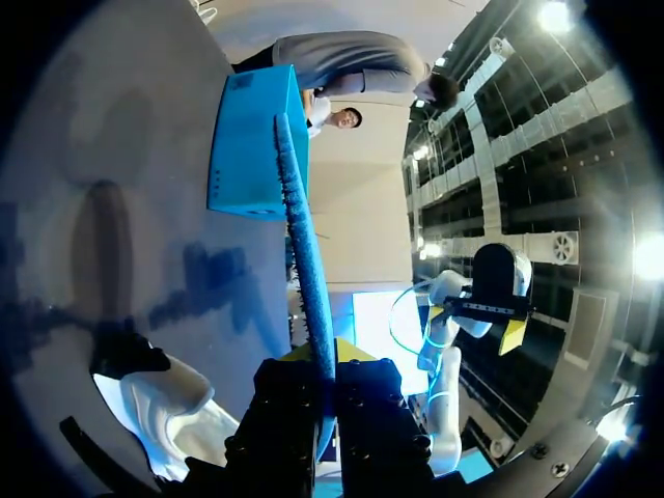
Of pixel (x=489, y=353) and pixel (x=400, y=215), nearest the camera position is pixel (x=400, y=215).
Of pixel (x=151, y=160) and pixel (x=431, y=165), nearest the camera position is pixel (x=151, y=160).
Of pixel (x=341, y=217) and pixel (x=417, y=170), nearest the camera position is pixel (x=341, y=217).
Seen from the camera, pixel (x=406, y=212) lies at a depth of 2.46 m.
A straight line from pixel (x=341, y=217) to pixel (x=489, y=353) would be 4.74 m long.
